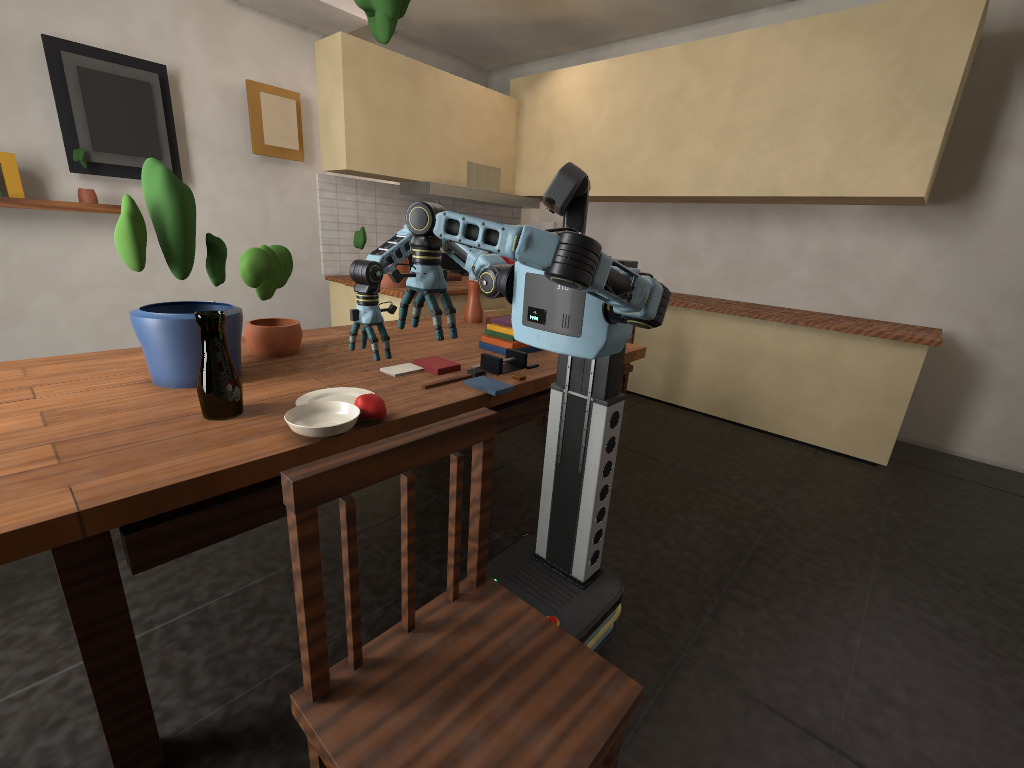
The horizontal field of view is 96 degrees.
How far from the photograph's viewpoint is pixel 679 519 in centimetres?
240.3

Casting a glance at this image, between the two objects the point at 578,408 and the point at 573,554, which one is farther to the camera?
the point at 573,554

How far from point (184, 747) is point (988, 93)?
17.067ft

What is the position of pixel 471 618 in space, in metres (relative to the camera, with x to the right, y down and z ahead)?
(-0.094, 0.545, 1.074)

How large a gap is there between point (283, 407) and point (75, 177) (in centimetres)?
338.1

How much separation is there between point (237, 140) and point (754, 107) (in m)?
4.068

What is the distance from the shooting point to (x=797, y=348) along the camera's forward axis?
3.285 metres

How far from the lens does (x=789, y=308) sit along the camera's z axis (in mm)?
3822

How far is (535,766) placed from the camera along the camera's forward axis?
784 millimetres

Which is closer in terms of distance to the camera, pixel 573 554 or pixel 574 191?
pixel 574 191

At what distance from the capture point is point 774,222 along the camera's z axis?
393.6 centimetres

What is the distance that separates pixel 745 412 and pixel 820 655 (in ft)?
7.262

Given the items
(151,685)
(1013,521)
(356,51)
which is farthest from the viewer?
(356,51)

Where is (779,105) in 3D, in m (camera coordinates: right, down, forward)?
(1.806, -1.880, 3.119)

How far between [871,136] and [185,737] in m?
4.272

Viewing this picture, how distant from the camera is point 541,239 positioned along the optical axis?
849mm

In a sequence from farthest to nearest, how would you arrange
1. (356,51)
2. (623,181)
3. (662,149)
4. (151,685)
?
1. (623,181)
2. (662,149)
3. (356,51)
4. (151,685)

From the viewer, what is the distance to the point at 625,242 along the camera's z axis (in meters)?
4.867

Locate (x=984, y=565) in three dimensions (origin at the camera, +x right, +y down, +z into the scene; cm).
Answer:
(225.4, 86.6, 220.4)

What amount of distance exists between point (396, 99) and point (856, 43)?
10.084 feet

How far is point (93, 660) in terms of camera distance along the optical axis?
39.70 inches

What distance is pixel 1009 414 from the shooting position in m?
3.218

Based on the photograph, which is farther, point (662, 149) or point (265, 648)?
point (662, 149)
